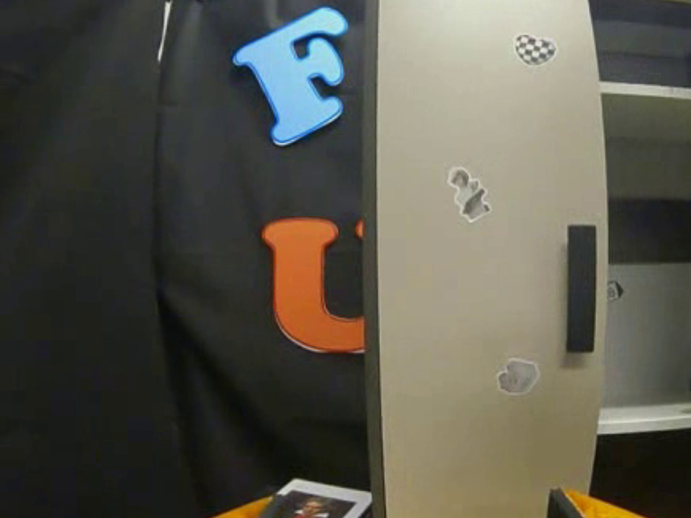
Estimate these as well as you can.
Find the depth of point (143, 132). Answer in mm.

991

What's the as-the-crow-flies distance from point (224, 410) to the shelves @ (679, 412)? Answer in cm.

90.1

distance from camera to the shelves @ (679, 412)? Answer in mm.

517

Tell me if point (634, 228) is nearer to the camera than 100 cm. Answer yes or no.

yes

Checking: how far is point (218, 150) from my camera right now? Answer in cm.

104.7

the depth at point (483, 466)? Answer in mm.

518

